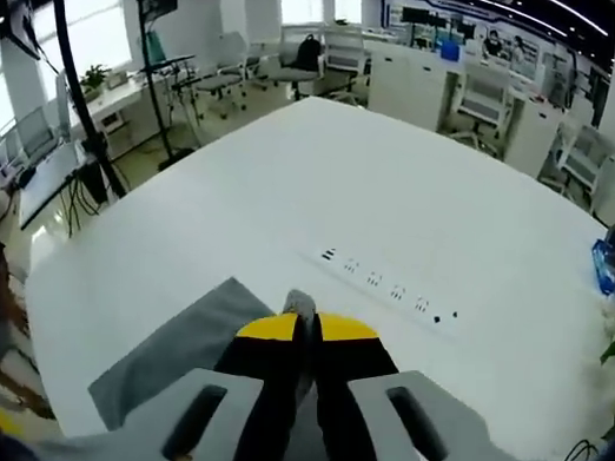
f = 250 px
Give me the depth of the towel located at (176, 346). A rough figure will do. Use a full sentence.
The towel located at (176, 346) has a depth from the camera of 1ft.
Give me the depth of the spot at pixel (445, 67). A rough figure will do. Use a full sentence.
The spot at pixel (445, 67) has a depth from the camera of 6ft.
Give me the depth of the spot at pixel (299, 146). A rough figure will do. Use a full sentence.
The spot at pixel (299, 146) has a depth from the camera of 2ft.
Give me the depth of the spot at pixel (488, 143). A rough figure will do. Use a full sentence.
The spot at pixel (488, 143) has a depth from the camera of 6ft.
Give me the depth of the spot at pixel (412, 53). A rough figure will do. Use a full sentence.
The spot at pixel (412, 53) has a depth from the camera of 7ft.
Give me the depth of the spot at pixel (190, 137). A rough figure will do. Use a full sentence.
The spot at pixel (190, 137) has a depth from the camera of 7ft.
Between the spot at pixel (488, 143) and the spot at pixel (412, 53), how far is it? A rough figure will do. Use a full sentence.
A straight line from the spot at pixel (412, 53) to the spot at pixel (488, 143) would be 4ft long.
